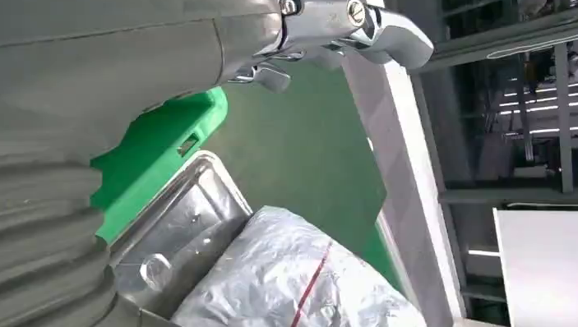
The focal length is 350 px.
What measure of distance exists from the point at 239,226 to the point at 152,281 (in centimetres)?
9.6

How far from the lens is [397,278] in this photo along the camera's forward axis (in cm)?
90.2

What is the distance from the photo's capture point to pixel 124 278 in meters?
0.243

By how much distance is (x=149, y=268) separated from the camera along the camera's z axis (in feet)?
0.856

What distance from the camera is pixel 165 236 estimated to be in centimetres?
27.5

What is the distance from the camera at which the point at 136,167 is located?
23.2cm

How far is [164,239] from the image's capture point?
0.274 meters

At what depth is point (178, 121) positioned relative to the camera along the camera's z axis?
261 mm

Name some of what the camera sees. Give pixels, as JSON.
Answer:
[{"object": "tray", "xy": [179, 223]}]

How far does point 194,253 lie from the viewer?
0.972ft

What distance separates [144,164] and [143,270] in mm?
83

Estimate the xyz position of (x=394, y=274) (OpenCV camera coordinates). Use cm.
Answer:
(26.9, 28.5, 89.3)

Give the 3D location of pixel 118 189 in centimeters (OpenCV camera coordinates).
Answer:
(-10.7, 1.6, 22.0)
